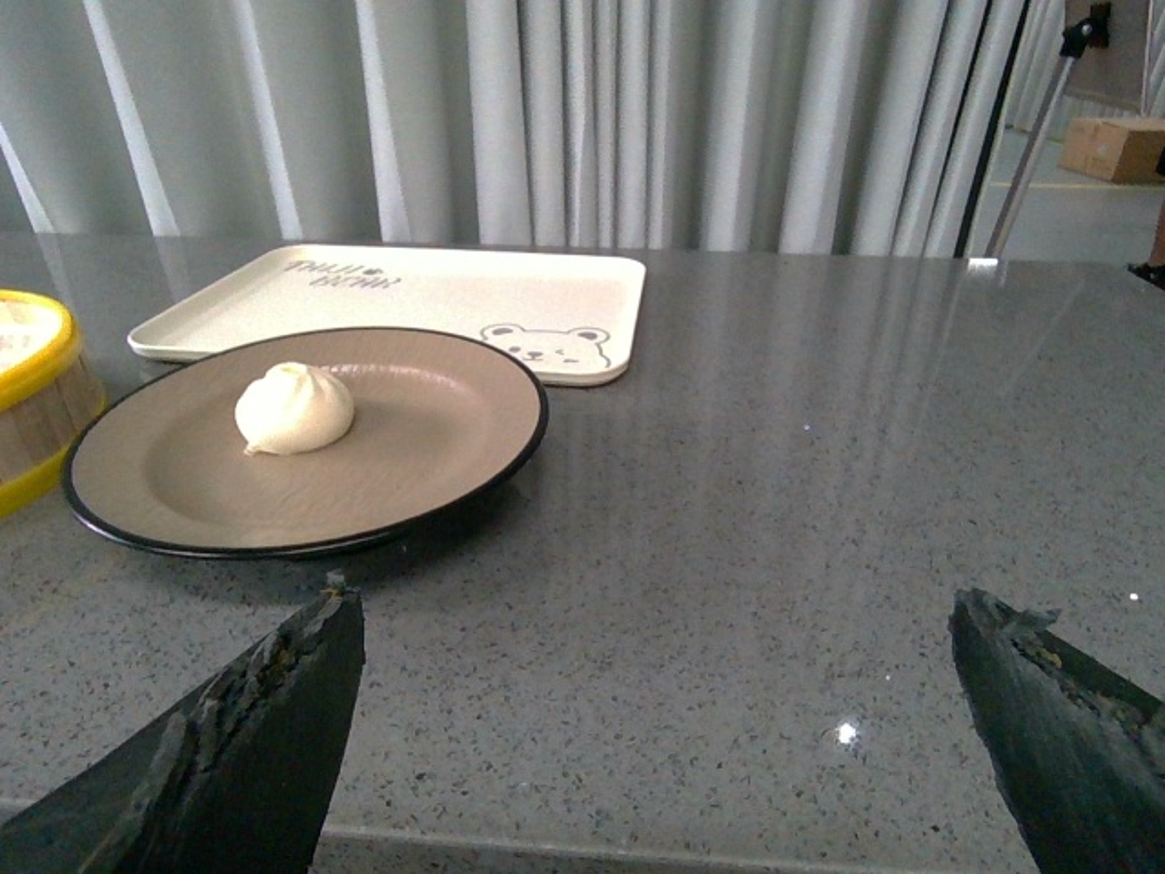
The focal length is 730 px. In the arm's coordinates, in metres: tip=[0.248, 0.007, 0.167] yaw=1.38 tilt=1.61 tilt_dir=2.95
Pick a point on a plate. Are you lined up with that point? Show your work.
Plate: pixel (450, 414)
Going straight down, the gripper lands: below the image
Error right in the image ≈ -0.086 m
Error up in the image ≈ 0.288 m
Image right, in the arm's axes = (cos(yaw), sin(yaw)) = (cos(1.38), sin(1.38)) = (0.190, 0.982)
Image up, in the arm's axes = (-sin(yaw), cos(yaw)) = (-0.982, 0.190)
Move = error right · image right + error up · image up = -0.086 · (0.190, 0.982) + 0.288 · (-0.982, 0.190) = (-0.299, -0.030) m
New position = tip + move = (0.248, 0.007) + (-0.299, -0.030) = (-0.051, -0.023) m
Length of the move = √((-0.299)² + (-0.030)²) = 0.301 m
Lined up (within 0.02 m)? 0.301 ≥ 0.02, so no
